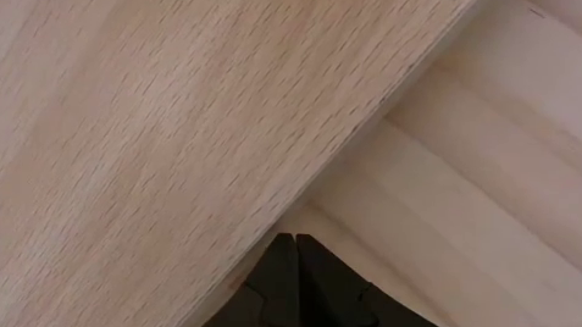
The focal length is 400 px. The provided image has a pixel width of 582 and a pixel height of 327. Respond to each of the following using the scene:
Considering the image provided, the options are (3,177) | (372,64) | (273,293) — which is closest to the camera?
(273,293)

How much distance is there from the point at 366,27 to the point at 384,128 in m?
0.050

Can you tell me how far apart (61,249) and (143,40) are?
0.221 ft

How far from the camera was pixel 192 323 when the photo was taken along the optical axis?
10.5 centimetres

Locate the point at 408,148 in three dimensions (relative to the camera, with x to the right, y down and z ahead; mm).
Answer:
(39, -5, 135)

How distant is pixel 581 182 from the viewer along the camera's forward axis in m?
0.120

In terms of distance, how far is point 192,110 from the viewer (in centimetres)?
10.5

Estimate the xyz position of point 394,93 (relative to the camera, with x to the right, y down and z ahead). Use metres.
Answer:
(0.024, -0.016, 0.093)

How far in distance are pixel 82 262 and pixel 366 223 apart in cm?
9.2

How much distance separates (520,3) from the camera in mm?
128

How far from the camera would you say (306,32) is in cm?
9.8

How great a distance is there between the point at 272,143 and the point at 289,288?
38 mm

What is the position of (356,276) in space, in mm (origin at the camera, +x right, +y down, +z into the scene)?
(13, 23, 79)

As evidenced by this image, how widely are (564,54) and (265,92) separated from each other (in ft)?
0.302

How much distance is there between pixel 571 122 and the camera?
0.122 meters

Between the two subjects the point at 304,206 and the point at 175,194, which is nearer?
the point at 175,194

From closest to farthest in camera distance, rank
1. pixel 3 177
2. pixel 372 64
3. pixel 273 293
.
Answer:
1. pixel 273 293
2. pixel 372 64
3. pixel 3 177

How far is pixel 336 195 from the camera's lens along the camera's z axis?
140 millimetres

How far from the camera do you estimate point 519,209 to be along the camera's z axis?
0.406ft

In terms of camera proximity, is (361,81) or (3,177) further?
(3,177)

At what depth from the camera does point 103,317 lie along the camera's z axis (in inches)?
4.38

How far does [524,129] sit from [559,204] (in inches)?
0.95

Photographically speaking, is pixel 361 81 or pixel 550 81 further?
pixel 550 81
